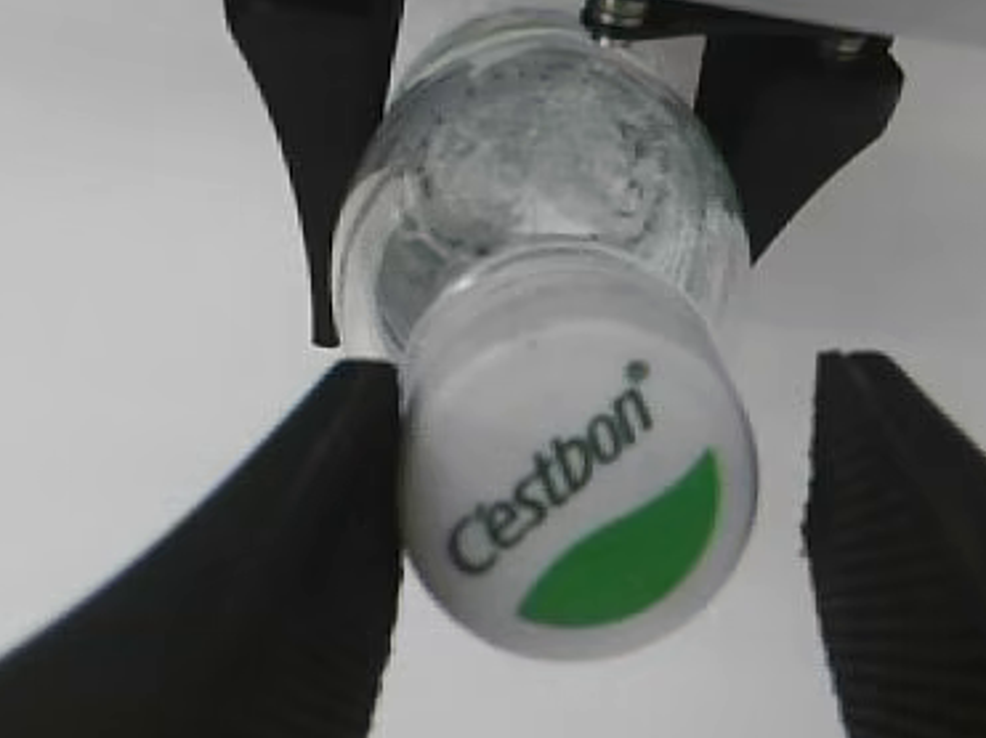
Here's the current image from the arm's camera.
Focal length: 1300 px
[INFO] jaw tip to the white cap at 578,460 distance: 1.4cm.
